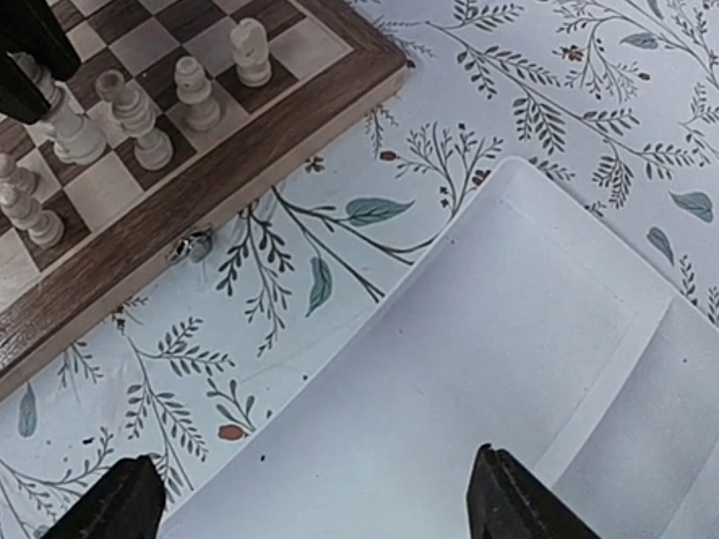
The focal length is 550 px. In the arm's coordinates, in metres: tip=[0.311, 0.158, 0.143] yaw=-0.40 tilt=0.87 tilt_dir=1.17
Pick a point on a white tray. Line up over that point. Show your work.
White tray: pixel (534, 341)
Going straight down, the gripper lands at: (313, 459)
Offset right in the image ~ 0.103 m
Offset up in the image ~ 0.045 m
Image right, in the arm's axes = (cos(yaw), sin(yaw)) = (cos(-0.40), sin(-0.40)) = (0.921, -0.389)
Image up, in the arm's axes = (-sin(yaw), cos(yaw)) = (0.389, 0.921)
Move = offset right * image right + offset up * image up = 0.103 * (0.921, -0.389) + 0.045 * (0.389, 0.921) = (0.112, 0.001) m
New position = tip + move = (0.311, 0.158) + (0.112, 0.001) = (0.423, 0.159) m
Distance to move = sqrt(0.112**2 + 0.001**2) = 0.112 m
Lined up to begin with (within 0.02 m)? 0.112 >= 0.02, so no
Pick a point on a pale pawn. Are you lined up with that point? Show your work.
Pale pawn: pixel (195, 94)
Going straight down, the gripper lands at: (313, 459)
Offset right in the image ~ -0.047 m
Offset up in the image ~ 0.149 m
Image right, in the arm's axes = (cos(yaw), sin(yaw)) = (cos(-0.40), sin(-0.40)) = (0.921, -0.389)
Image up, in the arm's axes = (-sin(yaw), cos(yaw)) = (0.389, 0.921)
Move = offset right * image right + offset up * image up = -0.047 * (0.921, -0.389) + 0.149 * (0.389, 0.921) = (0.015, 0.156) m
New position = tip + move = (0.311, 0.158) + (0.015, 0.156) = (0.326, 0.314) m
Distance to move = sqrt(0.015**2 + 0.156**2) = 0.157 m
Lined up (within 0.02 m)? 0.157 >= 0.02, so no
